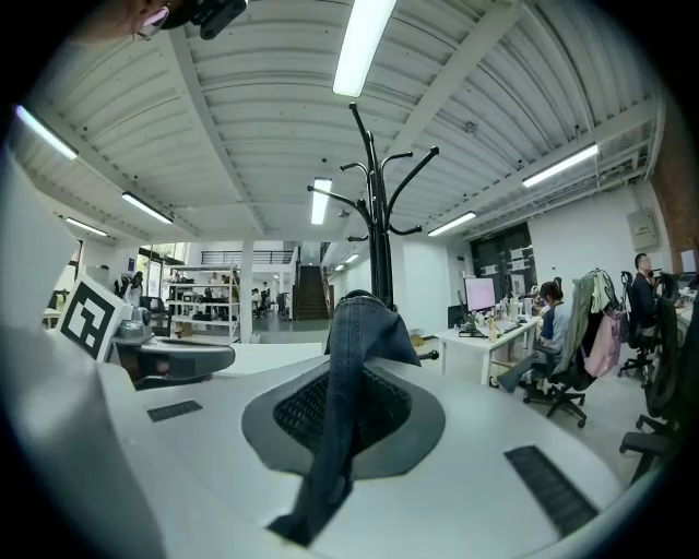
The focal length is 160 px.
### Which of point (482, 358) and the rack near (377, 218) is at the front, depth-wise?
The rack near (377, 218).

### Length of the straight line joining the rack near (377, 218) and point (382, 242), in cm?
Roughly 7 cm.

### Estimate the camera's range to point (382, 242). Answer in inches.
Roughly 17 in.

